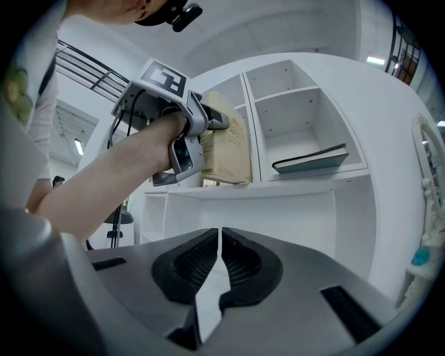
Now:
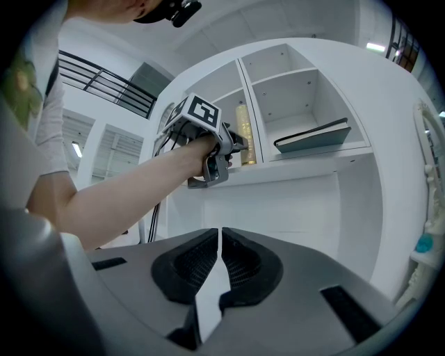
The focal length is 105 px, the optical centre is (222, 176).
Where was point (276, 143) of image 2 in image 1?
[274, 165]
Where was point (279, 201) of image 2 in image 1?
[276, 216]
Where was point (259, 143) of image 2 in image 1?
[258, 162]
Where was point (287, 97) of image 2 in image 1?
[288, 115]
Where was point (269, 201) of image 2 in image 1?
[266, 216]
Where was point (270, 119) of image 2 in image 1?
[270, 134]
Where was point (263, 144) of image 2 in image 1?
[262, 163]
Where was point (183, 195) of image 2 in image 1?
[179, 204]
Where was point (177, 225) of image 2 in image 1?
[173, 235]
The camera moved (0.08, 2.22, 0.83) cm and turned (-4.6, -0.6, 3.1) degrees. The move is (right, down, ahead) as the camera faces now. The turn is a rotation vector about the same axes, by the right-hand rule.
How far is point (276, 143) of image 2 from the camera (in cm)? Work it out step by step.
Same point in image 1: (274, 165)
Lens distortion: too large to triangulate
Depth by eye ≈ 20.1 cm
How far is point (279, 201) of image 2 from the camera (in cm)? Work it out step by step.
Same point in image 1: (276, 216)
Lens distortion: too large to triangulate
Depth by eye ≈ 41.4 cm
